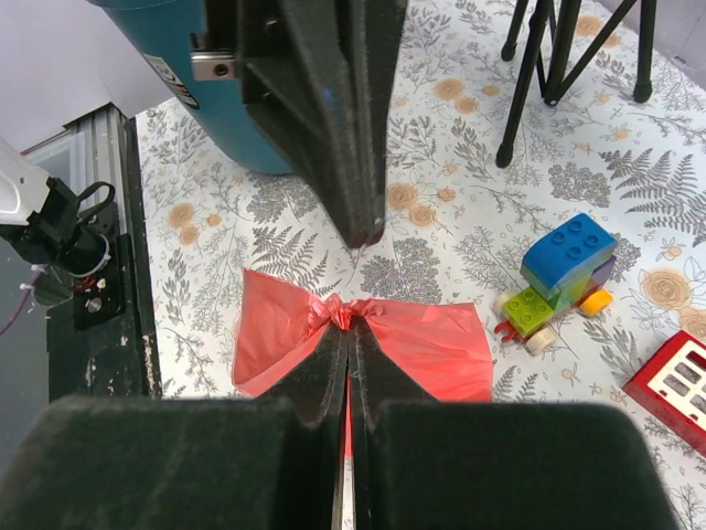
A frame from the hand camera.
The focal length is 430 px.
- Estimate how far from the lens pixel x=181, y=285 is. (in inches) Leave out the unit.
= 21.4
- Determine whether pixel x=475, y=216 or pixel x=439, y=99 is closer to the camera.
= pixel x=475, y=216
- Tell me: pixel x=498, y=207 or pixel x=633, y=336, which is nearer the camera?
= pixel x=633, y=336
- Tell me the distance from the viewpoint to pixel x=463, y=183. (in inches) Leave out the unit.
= 20.2
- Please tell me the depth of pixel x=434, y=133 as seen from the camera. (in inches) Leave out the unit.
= 21.9
